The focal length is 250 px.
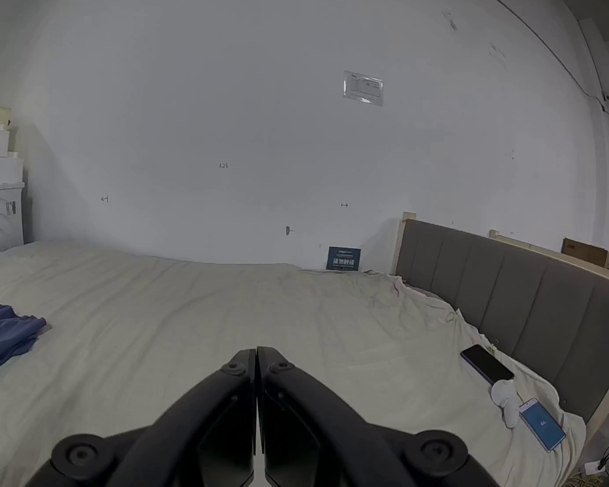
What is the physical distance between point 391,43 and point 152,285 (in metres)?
1.719

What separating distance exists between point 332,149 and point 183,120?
749mm

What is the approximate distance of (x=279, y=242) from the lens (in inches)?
48.20

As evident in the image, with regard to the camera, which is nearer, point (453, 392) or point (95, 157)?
point (453, 392)

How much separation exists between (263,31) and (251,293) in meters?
1.285

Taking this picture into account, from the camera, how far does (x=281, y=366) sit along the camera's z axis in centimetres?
8.6

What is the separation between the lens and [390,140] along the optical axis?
4.021 feet

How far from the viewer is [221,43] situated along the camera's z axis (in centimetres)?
96.3

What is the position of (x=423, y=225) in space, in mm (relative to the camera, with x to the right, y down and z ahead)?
(539, -77, 1060)

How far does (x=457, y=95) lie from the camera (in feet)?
4.090

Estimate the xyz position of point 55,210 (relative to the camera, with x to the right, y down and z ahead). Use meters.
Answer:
(-1.423, -0.200, 0.940)

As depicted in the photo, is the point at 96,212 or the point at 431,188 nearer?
the point at 96,212

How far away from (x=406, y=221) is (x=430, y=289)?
1.297ft

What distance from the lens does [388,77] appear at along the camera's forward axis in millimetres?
1155

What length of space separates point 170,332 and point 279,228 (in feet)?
2.571

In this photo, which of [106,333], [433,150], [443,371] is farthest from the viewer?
[433,150]

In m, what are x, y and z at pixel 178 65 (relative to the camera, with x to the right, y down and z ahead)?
(-0.598, -0.917, 0.945)

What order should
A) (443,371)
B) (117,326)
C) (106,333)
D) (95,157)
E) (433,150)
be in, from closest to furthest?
(106,333)
(117,326)
(443,371)
(95,157)
(433,150)

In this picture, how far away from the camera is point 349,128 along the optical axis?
1.175 m

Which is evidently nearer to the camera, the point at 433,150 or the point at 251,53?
the point at 251,53

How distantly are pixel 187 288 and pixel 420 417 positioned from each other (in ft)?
2.501

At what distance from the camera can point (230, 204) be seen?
1.144m

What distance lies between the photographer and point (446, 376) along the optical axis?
0.482 meters
